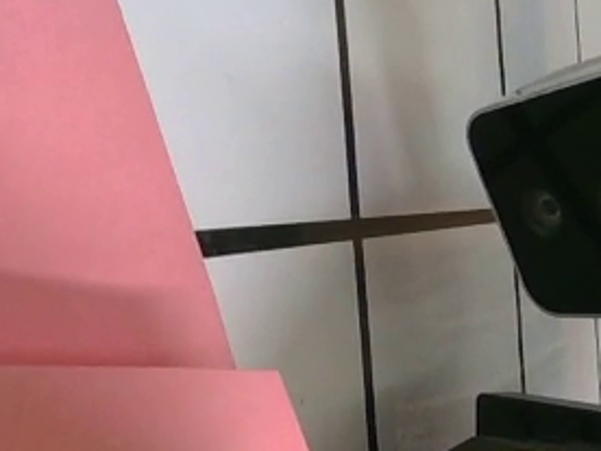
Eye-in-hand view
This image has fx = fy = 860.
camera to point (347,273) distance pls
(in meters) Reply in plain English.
From the viewpoint of this photo, point (347,273) is 0.161 m away.
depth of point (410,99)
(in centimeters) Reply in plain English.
In this image, the depth of point (410,99) is roughly 19.2 cm.
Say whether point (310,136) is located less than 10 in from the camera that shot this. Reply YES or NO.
YES.
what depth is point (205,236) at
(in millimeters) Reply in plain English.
Relative to the camera, point (205,236) sits at a depth of 123 mm.
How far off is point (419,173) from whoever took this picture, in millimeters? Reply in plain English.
Relative to the camera, point (419,173) sits at a depth of 194 mm.
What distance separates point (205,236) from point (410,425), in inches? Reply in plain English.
The 3D distance between point (205,236) and point (410,425) comes to 3.1 in.
